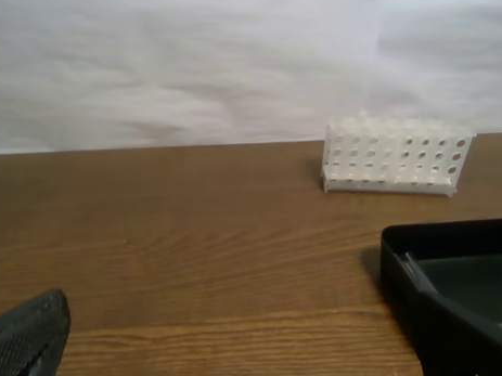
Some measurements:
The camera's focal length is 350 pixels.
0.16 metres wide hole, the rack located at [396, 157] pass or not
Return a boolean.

True

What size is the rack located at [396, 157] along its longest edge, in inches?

7.4

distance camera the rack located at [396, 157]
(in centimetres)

47.9

